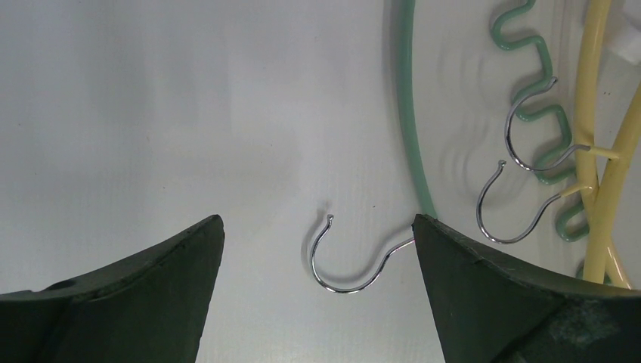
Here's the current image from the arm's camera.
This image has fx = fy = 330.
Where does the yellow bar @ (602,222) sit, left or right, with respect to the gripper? right
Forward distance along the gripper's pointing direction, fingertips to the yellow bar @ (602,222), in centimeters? ~3.2 centimeters
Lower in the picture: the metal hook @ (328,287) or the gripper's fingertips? the metal hook @ (328,287)
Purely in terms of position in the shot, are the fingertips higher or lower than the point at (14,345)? higher
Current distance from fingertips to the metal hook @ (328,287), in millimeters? ~82 millimeters
